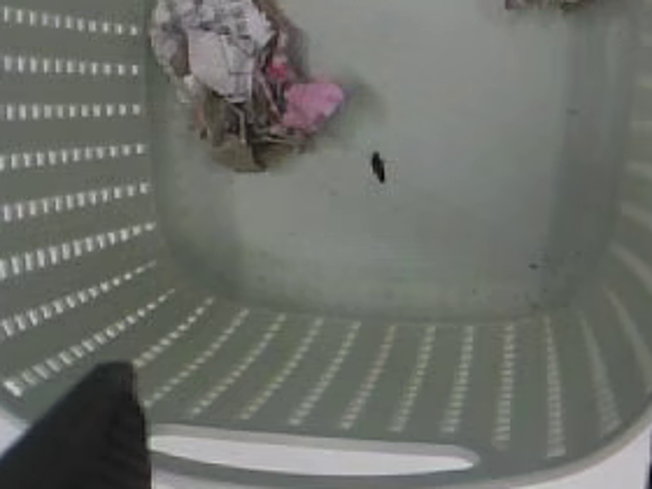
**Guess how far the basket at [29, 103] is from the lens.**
approximately 0.266 metres

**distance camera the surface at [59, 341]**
approximately 0.261 metres

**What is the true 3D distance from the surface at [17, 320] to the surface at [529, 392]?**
approximately 0.112 metres

